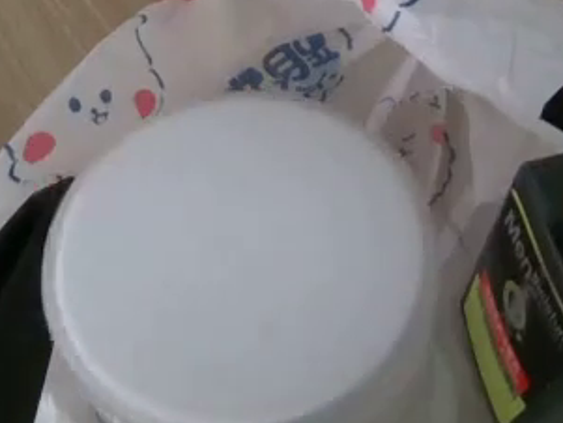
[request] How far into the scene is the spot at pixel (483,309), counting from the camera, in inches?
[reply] It's 8.6 in away.
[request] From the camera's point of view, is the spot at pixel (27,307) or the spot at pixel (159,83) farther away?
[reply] Looks like the spot at pixel (159,83).
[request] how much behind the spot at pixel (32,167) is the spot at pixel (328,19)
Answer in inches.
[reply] 3.4 in, approximately.
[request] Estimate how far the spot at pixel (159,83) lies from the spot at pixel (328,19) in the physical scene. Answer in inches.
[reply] Approximately 3.4 in.
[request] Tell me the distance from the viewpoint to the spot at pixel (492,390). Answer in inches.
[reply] I'd say 8.8 in.
